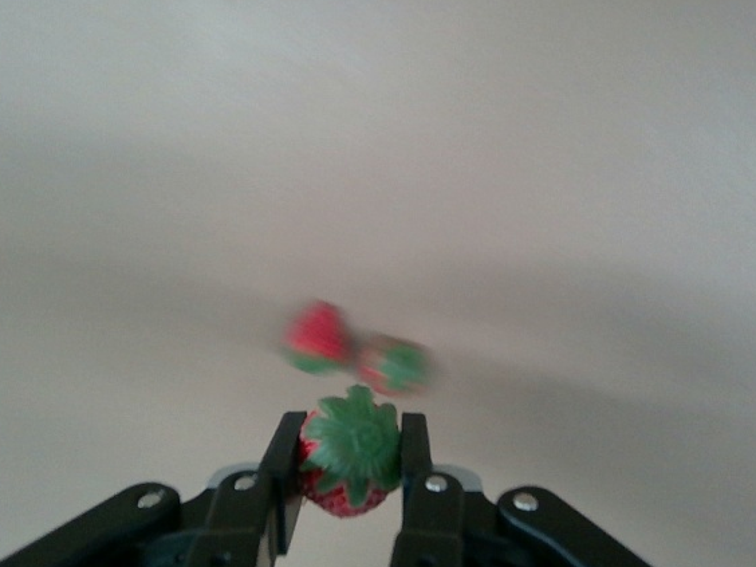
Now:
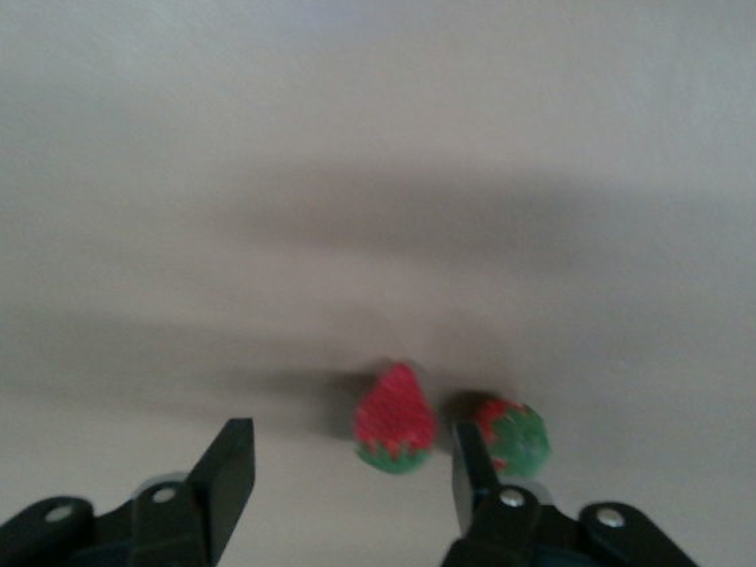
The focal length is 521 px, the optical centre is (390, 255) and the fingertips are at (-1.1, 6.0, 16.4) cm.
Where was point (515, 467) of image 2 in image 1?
[394, 381]
